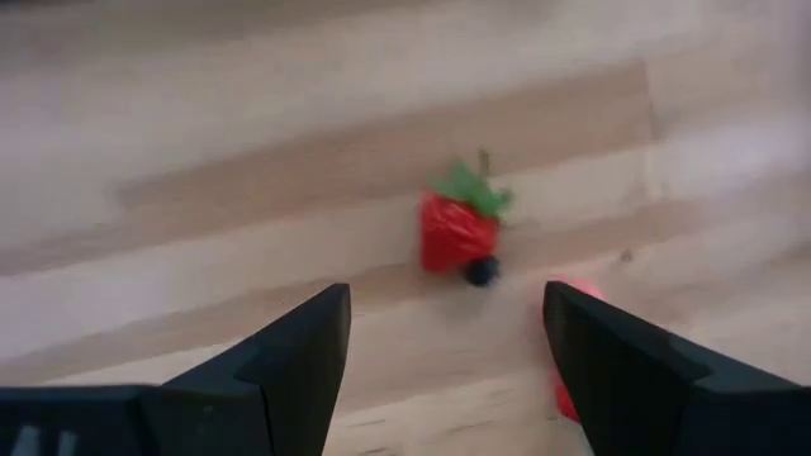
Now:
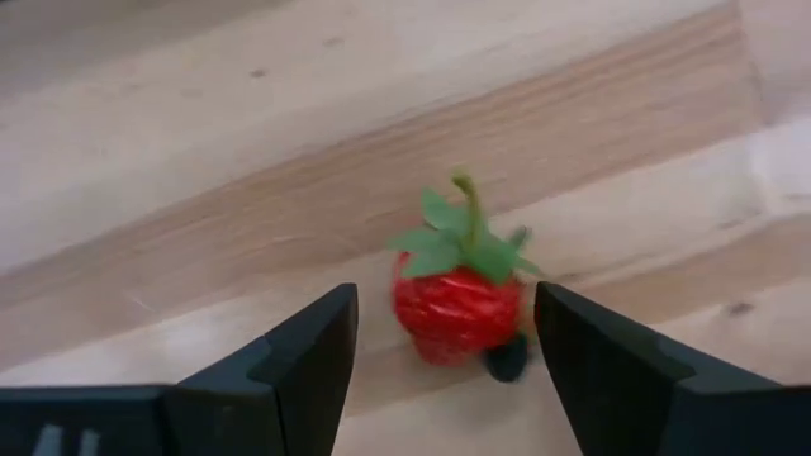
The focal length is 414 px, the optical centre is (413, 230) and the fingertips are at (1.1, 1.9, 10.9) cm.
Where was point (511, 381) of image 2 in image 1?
[481, 286]
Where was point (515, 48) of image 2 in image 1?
[497, 72]
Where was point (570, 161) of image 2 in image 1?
[529, 150]
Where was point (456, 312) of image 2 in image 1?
[463, 229]
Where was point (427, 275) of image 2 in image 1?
[448, 202]
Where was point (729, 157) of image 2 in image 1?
[632, 159]
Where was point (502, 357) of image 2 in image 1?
[479, 267]
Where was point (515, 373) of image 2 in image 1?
[485, 279]
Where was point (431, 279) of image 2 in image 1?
[450, 206]
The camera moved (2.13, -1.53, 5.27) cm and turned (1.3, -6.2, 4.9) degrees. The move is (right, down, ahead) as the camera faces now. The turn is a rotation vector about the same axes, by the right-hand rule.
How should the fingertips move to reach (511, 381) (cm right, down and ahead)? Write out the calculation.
Match in image 1: (481, 286)
Lens distortion: small
Without the rotation = (481, 286) rotated by (-1.3, 6.2, -4.9) degrees = (533, 289)
Disparity in y = 289 − 381 = -92 px
Pixels from centre = 289 − 230 = 59 px
Depth = (focal length × move down − pixels from centre × move ahead) / disparity = (414 × (-1.53) − 59 × 5.27) / (-92) = (-633.42 − 310.93) / (-92) = -944.35 / (-92) = 10.3 cm
Right of the camera = (x − centre x) × depth / focal length = (511 − 413) × 10.3 / 414 = 2.4 cm
Down from the camera = (y − centre y) × depth / focal length = (381 − 230) × 10.3 / 414 = 3.8 cm
Offset = (right, down, depth) − fingertips = (2.4, 3.8, 10.3) − (1.1, 1.9, 10.9) = (1.3, 1.9, -0.6) cm
If I closed now, would that point be between the fingertips? maybe
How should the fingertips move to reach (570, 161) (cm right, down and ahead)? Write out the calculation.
Match in image 1: (529, 150)
Lens distortion: small
Without the rotation = (529, 150) rotated by (-1.3, 6.2, -4.9) degrees = (571, 145)
Disparity in y = 145 − 161 = -16 px
Pixels from centre = 145 − 230 = -85 px
Depth = (focal length × move down − pixels from centre × move ahead) / disparity = (414 × (-1.53) − (-85) × 5.27) / (-16) = (-633.42 − (-447.95)) / (-16) = -185.47 / (-16) = 11.6 cm
Right of the camera = (x − centre x) × depth / focal length = (570 − 413) × 11.6 / 414 = 4.4 cm
Down from the camera = (y − centre y) × depth / focal length = (161 − 230) × 11.6 / 414 = -1.9 cm
Offset = (right, down, depth) − fingertips = (4.4, -1.9, 11.6) − (1.1, 1.9, 10.9) = (3.3, -3.8, 0.7) cm
If I closed now, would that point be between the fingertips? no
